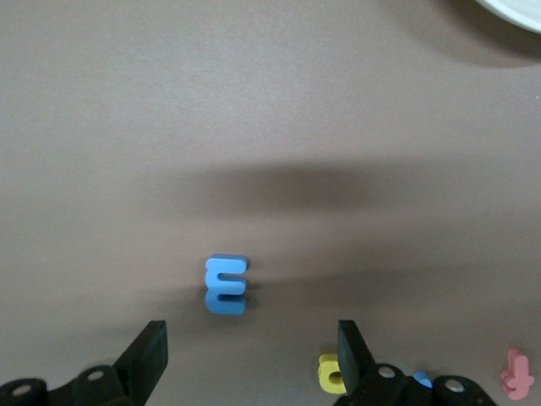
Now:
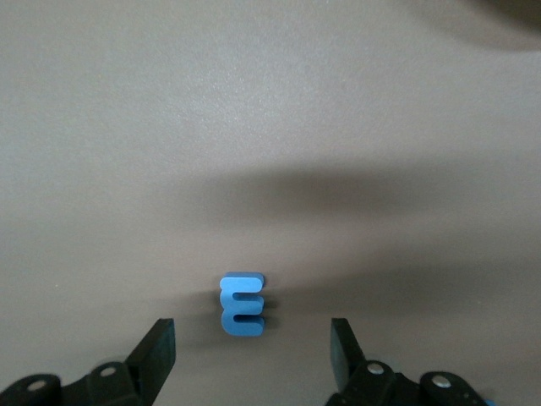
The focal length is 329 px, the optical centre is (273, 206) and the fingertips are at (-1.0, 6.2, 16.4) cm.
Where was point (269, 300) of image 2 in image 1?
[251, 282]
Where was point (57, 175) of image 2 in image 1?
[50, 152]
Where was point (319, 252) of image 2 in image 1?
[301, 239]
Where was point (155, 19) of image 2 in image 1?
[157, 7]
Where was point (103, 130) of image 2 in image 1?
[99, 111]
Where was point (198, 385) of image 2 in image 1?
[178, 359]
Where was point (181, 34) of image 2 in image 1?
[181, 23]
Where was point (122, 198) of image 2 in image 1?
[114, 178]
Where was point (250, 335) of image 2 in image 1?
[232, 313]
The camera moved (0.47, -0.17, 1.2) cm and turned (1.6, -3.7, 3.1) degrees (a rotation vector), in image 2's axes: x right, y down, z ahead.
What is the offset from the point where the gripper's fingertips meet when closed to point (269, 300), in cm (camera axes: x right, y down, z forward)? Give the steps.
In image 1: (251, 282)
Lens distortion: small
Without the rotation = (251, 282) rotated by (-1.6, 3.7, -3.1) degrees = (277, 292)
Shift in x = 277 - 269 = 8 px, too small to triangulate
Depth ≈ 19.1 cm
Right of the camera = (x - centre x) × depth / focal length = (269 - 273) × 19.1 / 329 = -0.2 cm
Down from the camera = (y - centre y) × depth / focal length = (300 - 206) × 19.1 / 329 = 5.5 cm
Offset = (right, down, depth) - fingertips = (-0.2, 5.5, 19.1) - (-1.0, 6.2, 16.4) = (0.8, -0.7, 2.7) cm
Between the fingers? no
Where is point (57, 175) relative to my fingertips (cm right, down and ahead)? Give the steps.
In image 1: (50, 152)
Lens distortion: small
Without the rotation = (50, 152) rotated by (-1.6, 3.7, -3.1) degrees = (78, 174)
Shift in x = 78 - 57 = 21 px
Pixels from centre = 78 - 273 = -195 px
Depth = (focal length × move right - pixels from centre × move ahead) / shift = (329 × 0.47 - (-195) × 1.2) / 21 = (154.63 - (-234)) / 21 = 388.63 / 21 = 18.5 cm
Right of the camera ≈ -12.3 cm
Down from the camera ≈ -1.8 cm
Offset = (right, down, depth) - fingertips = (-12.3, -1.8, 18.5) - (-1.0, 6.2, 16.4) = (-11.3, -8.0, 2.1) cm
Between the fingers? no
